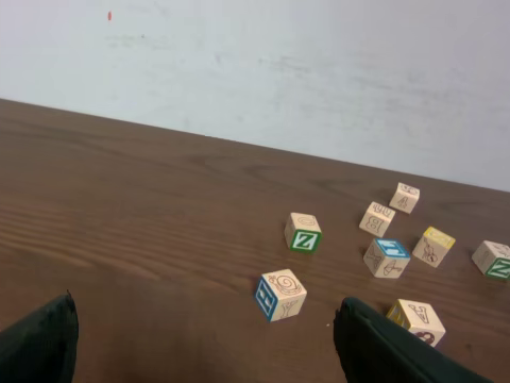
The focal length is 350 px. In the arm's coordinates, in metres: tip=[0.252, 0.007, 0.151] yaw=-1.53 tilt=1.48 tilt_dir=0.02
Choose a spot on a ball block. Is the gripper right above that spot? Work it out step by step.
Ball block: pixel (386, 256)
Going straight down, the gripper lands: below the picture
Gap right in the picture ~ 0.208 m
Gap up in the picture ~ 0.201 m
Picture right, in the arm's axes = (cos(yaw), sin(yaw)) = (cos(-1.53), sin(-1.53)) = (0.041, -0.999)
Picture up, in the arm's axes = (-sin(yaw), cos(yaw)) = (0.999, 0.041)
Move = gap right * picture right + gap up * picture up = 0.208 * (0.041, -0.999) + 0.201 * (0.999, 0.041) = (0.209, -0.200) m
Goal = tip + move = (0.252, 0.007) + (0.209, -0.200) = (0.461, -0.193) m
Distance to move = sqrt(0.209**2 + (-0.200)**2) = 0.289 m
Lined up (within 0.02 m)? 0.289 >= 0.02, so no
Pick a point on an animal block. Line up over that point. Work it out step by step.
Animal block: pixel (413, 315)
Going straight down, the gripper lands: below the picture
Gap right in the picture ~ 0.201 m
Gap up in the picture ~ 0.129 m
Picture right, in the arm's axes = (cos(yaw), sin(yaw)) = (cos(-1.53), sin(-1.53)) = (0.041, -0.999)
Picture up, in the arm's axes = (-sin(yaw), cos(yaw)) = (0.999, 0.041)
Move = gap right * picture right + gap up * picture up = 0.201 * (0.041, -0.999) + 0.129 * (0.999, 0.041) = (0.137, -0.196) m
Goal = tip + move = (0.252, 0.007) + (0.137, -0.196) = (0.389, -0.189) m
Distance to move = sqrt(0.137**2 + (-0.196)**2) = 0.239 m
Lined up already (within 0.02 m)? 0.239 >= 0.02, so no
